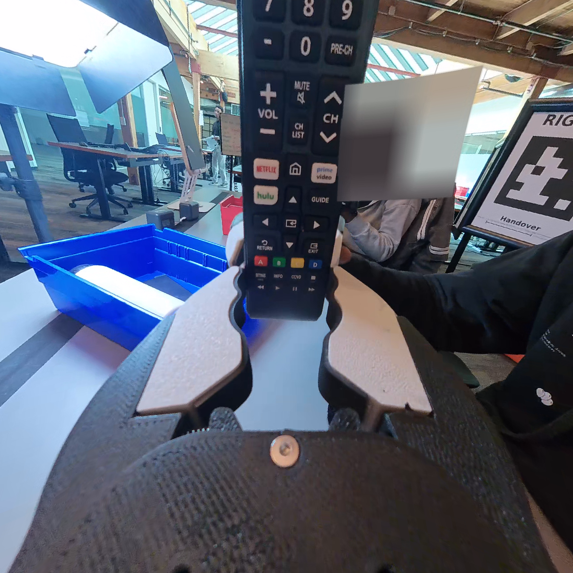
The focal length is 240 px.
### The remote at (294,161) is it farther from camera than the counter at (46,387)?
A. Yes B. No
B.

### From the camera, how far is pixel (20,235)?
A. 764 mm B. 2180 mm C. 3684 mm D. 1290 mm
B.

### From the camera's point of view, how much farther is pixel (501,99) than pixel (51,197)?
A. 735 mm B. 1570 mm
B.

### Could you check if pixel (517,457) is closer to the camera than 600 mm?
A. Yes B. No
A.

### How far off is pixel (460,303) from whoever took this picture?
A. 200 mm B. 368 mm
B.

